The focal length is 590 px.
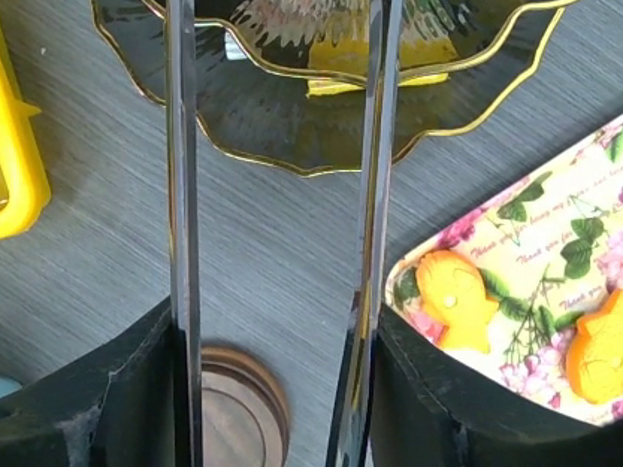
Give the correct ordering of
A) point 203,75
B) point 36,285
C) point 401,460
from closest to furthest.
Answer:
1. point 401,460
2. point 203,75
3. point 36,285

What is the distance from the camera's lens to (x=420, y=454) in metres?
0.085

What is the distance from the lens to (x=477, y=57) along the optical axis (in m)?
0.190

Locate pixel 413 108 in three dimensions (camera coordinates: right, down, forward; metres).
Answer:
(0.052, -0.064, 0.303)

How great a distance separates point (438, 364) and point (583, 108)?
0.283m

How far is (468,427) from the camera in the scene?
0.070 meters

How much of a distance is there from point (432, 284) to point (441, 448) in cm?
24.7

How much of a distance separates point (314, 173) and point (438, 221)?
85 millimetres

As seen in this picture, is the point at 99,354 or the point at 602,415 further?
the point at 602,415

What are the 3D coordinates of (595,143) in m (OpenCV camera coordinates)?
(0.157, -0.050, 0.330)

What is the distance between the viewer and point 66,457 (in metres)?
0.063

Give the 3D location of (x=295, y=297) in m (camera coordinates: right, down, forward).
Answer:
(-0.010, 0.036, 0.330)

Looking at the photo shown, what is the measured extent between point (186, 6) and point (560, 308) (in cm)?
28.9

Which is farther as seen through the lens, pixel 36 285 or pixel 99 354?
pixel 36 285

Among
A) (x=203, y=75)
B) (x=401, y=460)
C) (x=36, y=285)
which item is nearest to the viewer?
(x=401, y=460)

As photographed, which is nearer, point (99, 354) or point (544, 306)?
point (99, 354)

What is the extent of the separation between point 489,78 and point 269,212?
0.134 m

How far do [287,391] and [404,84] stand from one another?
0.181 metres

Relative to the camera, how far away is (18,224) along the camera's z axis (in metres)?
0.261

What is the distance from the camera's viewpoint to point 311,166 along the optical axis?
0.956 feet

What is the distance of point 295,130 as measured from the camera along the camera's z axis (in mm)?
303

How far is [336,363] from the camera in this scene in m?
0.333

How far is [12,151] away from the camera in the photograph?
0.258m
